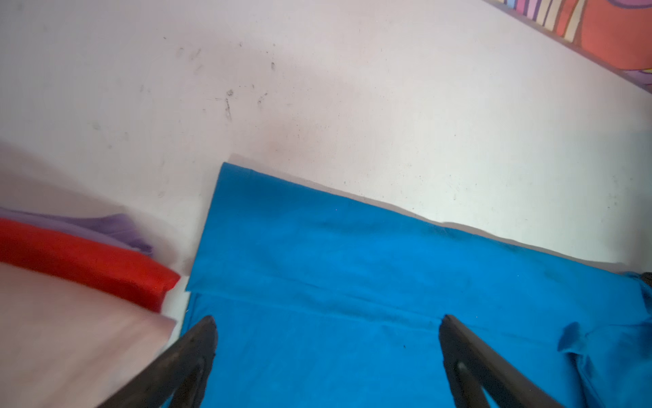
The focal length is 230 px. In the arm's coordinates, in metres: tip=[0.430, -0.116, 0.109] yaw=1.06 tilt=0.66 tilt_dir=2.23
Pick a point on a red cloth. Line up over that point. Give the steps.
Red cloth: at (119, 271)
Spot straight below the gripper: (291, 284)
Offset right in the image ≈ -0.103 m
Offset up in the image ≈ 0.019 m
Image right, in the arm's axes = (cos(yaw), sin(yaw)) = (cos(1.06), sin(1.06)) = (0.489, 0.872)
Image up, in the arm's axes = (-sin(yaw), cos(yaw)) = (-0.872, 0.489)
Move = offset right · image right + offset up · image up = -0.103 · (0.489, 0.872) + 0.019 · (-0.872, 0.489) = (-0.067, -0.081) m
Target = tip + move = (0.430, -0.116) + (-0.067, -0.081) = (0.363, -0.197) m
Length of the move = √((-0.067)² + (-0.081)²) = 0.105 m
Lined up to begin with (within 0.02 m)? 0.105 ≥ 0.02, so no
